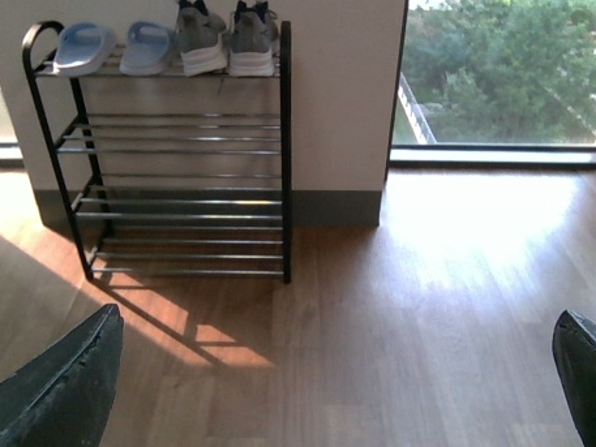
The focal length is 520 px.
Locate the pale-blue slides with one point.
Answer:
(81, 48)

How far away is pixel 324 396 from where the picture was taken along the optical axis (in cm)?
97.6

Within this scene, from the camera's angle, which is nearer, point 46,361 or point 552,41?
point 46,361

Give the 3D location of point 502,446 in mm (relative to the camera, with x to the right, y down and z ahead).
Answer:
(351, 382, 897)

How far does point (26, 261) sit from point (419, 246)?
3.251 ft

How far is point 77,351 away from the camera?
0.084 m

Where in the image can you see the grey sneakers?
[215, 34]

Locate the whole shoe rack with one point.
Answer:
[172, 155]

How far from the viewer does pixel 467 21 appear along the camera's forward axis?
4.794 ft

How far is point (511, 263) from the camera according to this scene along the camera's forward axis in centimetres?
129.2

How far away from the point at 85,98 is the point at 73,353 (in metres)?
1.258

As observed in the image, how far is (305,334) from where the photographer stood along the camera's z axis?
1.099m

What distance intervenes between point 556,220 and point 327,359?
823 millimetres

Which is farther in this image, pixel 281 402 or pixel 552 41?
pixel 552 41

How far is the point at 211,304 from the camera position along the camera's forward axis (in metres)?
1.169

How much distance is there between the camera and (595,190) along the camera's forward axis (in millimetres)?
1579

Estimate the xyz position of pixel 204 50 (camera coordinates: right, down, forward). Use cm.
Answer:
(-17.7, -32.7, 96.7)

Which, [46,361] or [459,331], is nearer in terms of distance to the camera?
[46,361]

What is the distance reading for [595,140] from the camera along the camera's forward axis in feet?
5.444

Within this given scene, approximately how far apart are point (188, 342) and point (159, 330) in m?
0.073
